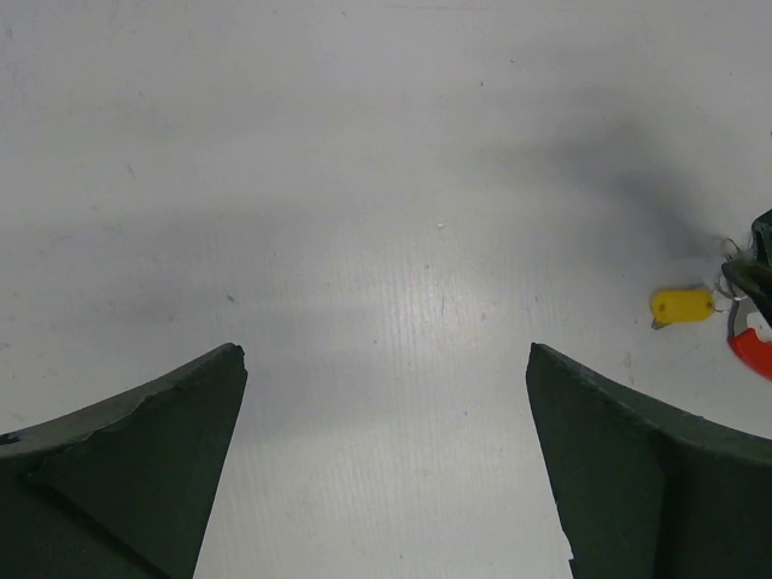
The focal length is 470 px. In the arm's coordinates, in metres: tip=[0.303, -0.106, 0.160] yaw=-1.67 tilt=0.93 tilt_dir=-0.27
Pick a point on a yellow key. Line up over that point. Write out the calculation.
Yellow key: pixel (692, 304)
Spot straight below the gripper: (339, 331)
Error right in the picture ≈ 0.248 m
Error up in the picture ≈ 0.017 m
Picture right, in the arm's axes = (cos(yaw), sin(yaw)) = (cos(-1.67), sin(-1.67)) = (-0.099, -0.995)
Picture up, in the arm's axes = (-sin(yaw), cos(yaw)) = (0.995, -0.099)
Move = error right · picture right + error up · picture up = 0.248 · (-0.099, -0.995) + 0.017 · (0.995, -0.099) = (-0.008, -0.248) m
New position = tip + move = (0.303, -0.106) + (-0.008, -0.248) = (0.295, -0.354) m
Distance to move = √((-0.008)² + (-0.248)²) = 0.248 m
Lined up to begin with (within 0.02 m)? 0.248 ≥ 0.02, so no
